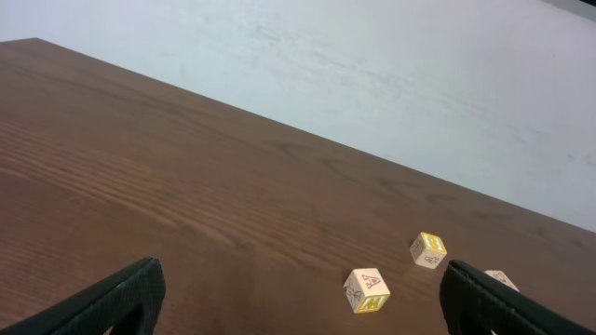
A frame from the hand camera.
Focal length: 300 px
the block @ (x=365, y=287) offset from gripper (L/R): right by 0.063 m
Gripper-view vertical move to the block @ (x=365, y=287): down
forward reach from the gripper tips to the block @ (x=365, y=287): 0.138 m
